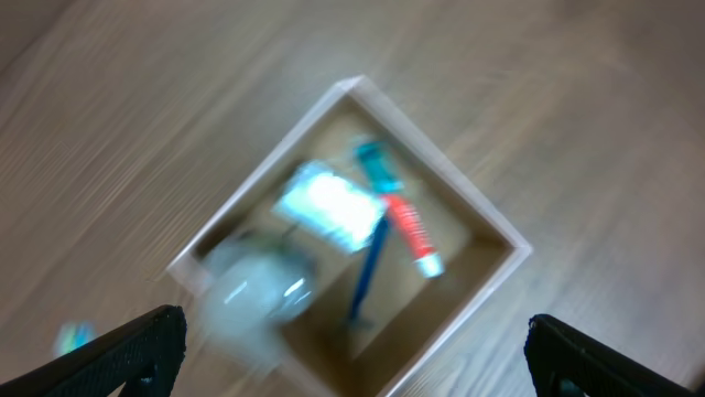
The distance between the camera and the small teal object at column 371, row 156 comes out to 36.2 cm.
